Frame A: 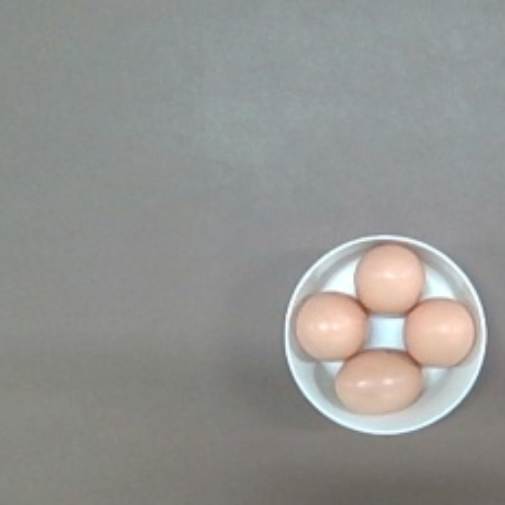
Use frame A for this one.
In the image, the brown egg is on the right.
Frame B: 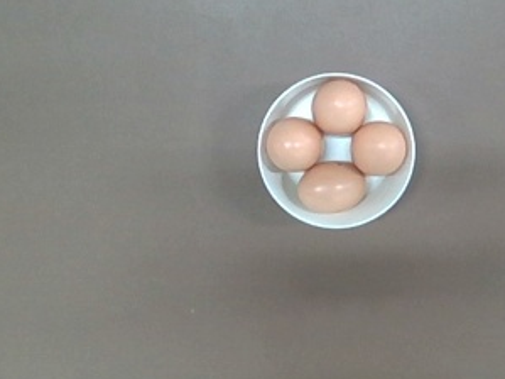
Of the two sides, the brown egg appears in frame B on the right.
